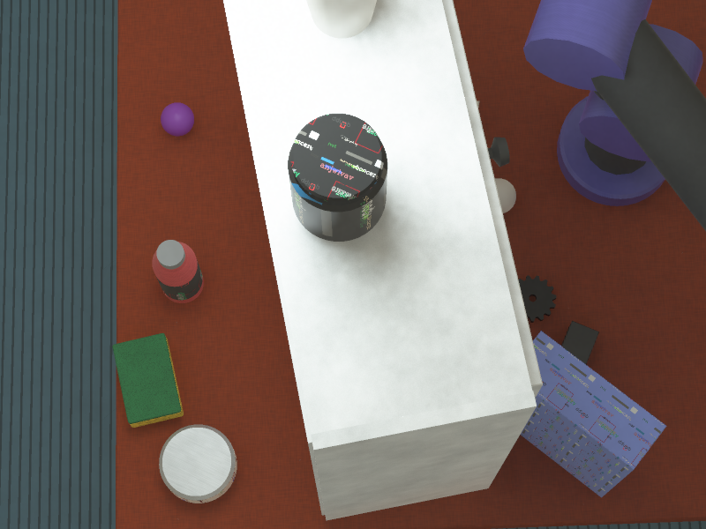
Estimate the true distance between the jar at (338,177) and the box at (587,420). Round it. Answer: 48 cm
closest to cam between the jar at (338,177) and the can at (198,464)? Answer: The jar
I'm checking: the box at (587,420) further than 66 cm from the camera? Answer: Yes
